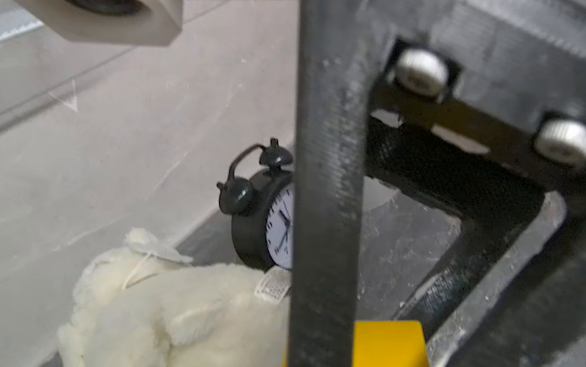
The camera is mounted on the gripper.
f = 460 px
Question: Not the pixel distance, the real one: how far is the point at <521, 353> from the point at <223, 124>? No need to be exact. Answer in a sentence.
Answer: The actual distance between the point at <521, 353> and the point at <223, 124> is close to 69 cm.

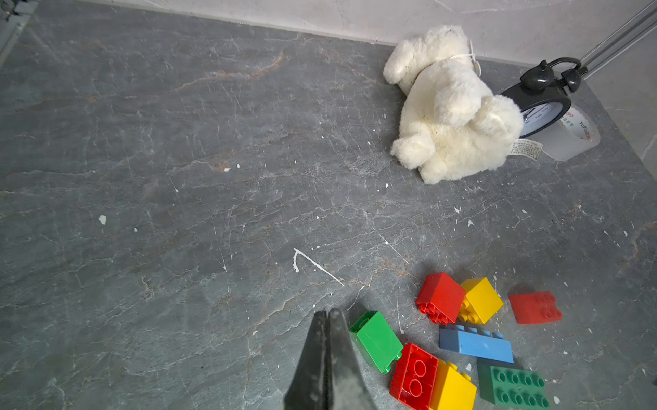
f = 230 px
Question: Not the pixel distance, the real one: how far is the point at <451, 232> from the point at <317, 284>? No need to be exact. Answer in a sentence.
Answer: The actual distance between the point at <451, 232> and the point at <317, 284> is close to 20 cm.

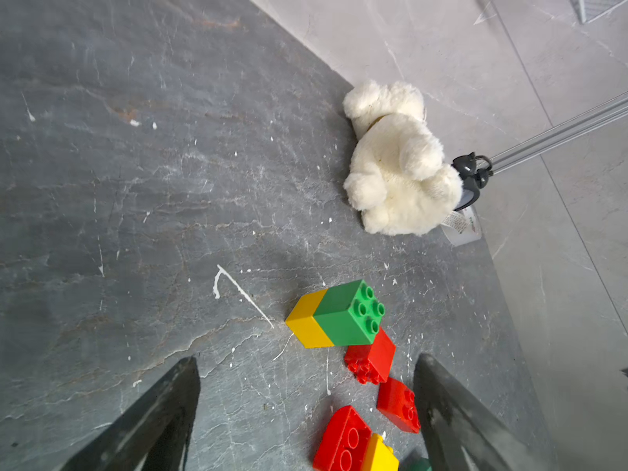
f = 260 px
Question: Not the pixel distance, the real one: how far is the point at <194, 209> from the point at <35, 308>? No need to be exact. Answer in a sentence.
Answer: The actual distance between the point at <194, 209> and the point at <35, 308> is close to 11 cm.

